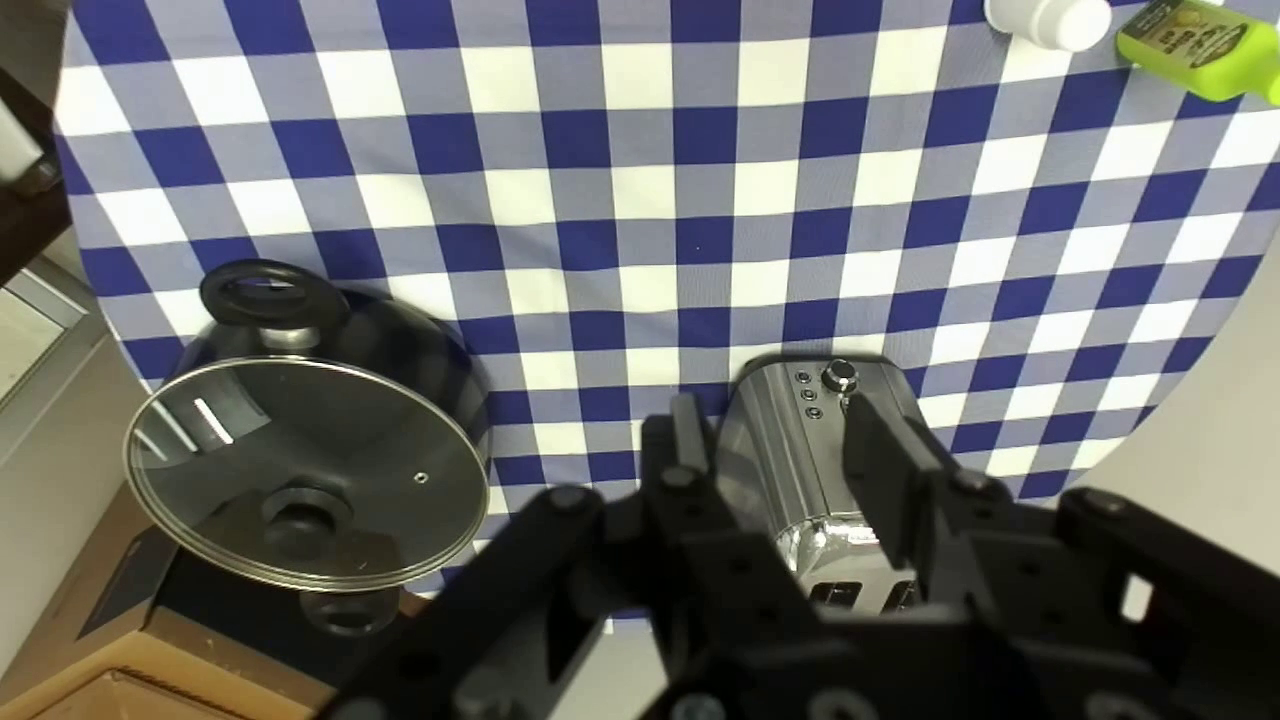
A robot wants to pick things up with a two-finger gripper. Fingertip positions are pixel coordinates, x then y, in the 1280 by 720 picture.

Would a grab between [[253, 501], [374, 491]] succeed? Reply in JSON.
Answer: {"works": true}

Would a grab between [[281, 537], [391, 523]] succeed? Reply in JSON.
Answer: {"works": false, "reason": "slips"}

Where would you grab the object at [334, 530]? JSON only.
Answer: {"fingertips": [[257, 505], [376, 506]]}

